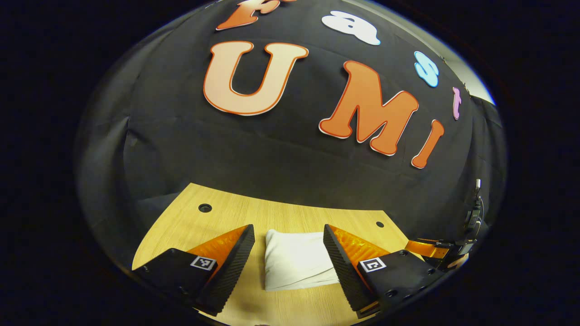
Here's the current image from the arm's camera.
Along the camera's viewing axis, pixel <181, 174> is 46 centimetres out.
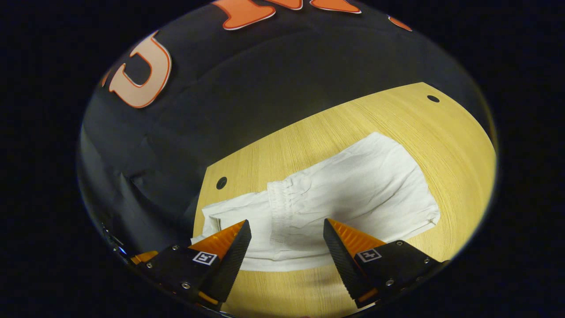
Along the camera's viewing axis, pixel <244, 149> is 55 centimetres out.
